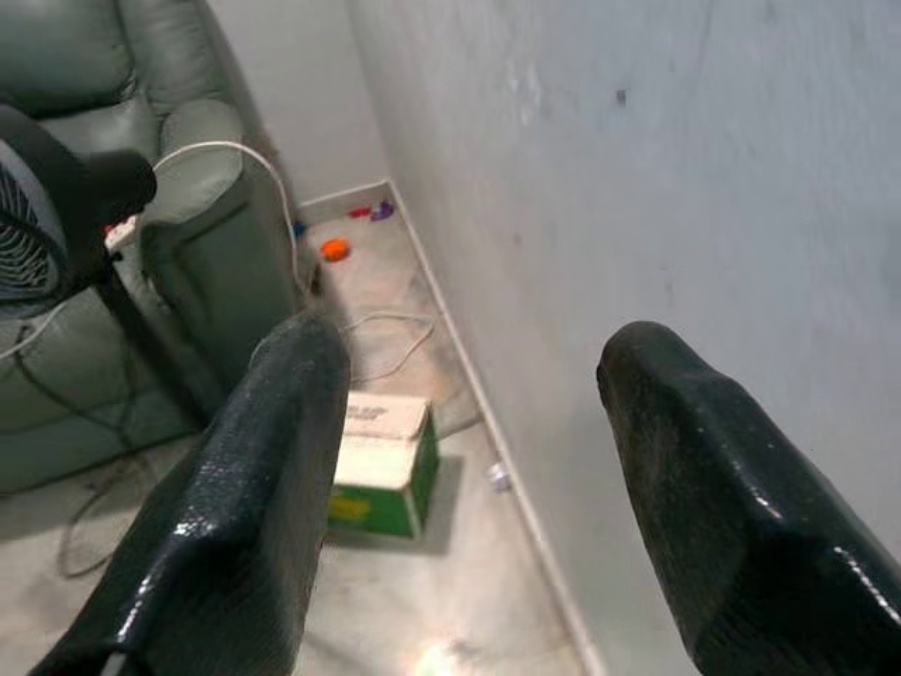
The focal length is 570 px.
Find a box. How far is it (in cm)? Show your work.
Location: (386, 471)
Endpoints: (375, 532), (399, 396)
Apparent span = sqrt((399 - 375)^2 + (532 - 396)^2) = 138 px
True span: about 22.5 cm
Depth = focal length * true span / apparent span = 570 * 22.5 / 138 = 92.9 cm
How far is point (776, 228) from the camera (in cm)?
18.0
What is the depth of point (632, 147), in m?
0.254
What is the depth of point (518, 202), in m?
0.459
